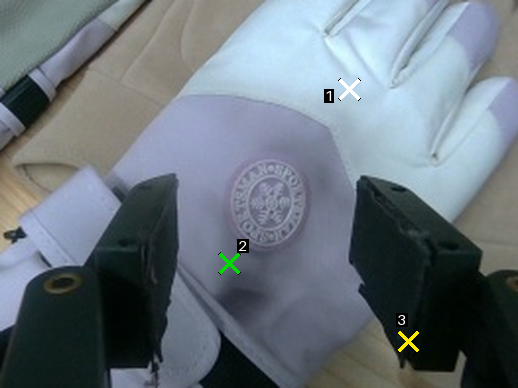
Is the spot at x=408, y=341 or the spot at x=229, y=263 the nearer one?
The nearer one is the spot at x=408, y=341.

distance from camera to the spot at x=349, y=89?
About 0.150 m from the camera.

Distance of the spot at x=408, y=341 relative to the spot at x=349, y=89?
roughly 0.096 m

